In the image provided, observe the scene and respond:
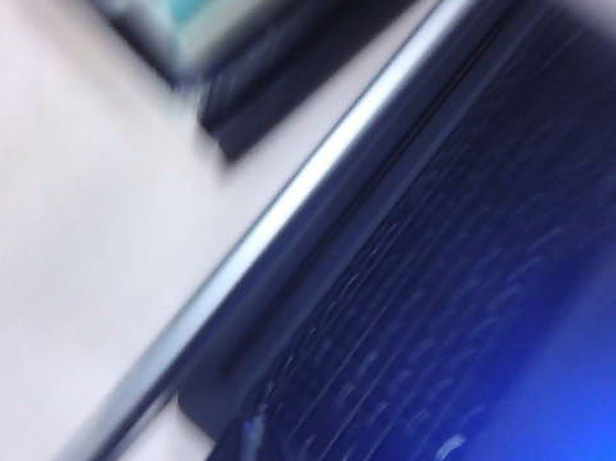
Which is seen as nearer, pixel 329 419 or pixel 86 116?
pixel 329 419

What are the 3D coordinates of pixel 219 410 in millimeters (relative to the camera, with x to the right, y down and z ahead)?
(-44, 89, 295)

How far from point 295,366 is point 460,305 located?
3.54 inches

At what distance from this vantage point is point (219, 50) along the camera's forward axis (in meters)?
0.29

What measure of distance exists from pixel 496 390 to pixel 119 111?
0.26 m

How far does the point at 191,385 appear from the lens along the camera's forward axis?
0.975ft

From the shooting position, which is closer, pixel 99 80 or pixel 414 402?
pixel 414 402

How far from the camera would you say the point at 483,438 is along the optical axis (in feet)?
0.96

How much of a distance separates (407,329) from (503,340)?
0.157ft

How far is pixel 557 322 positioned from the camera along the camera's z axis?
300mm

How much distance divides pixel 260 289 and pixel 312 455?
0.09 metres

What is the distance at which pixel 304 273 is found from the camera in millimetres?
308

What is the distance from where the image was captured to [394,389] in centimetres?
29.6

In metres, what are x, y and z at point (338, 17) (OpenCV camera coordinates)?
(0.016, -0.116, 0.313)

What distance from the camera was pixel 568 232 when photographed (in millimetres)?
308

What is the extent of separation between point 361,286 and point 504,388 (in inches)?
3.38

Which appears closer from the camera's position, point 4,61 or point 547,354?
point 547,354

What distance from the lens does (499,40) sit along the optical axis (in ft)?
1.08

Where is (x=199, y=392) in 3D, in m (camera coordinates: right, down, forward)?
(-0.054, 0.081, 0.297)

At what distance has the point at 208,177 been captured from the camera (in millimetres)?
333

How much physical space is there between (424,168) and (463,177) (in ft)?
0.07
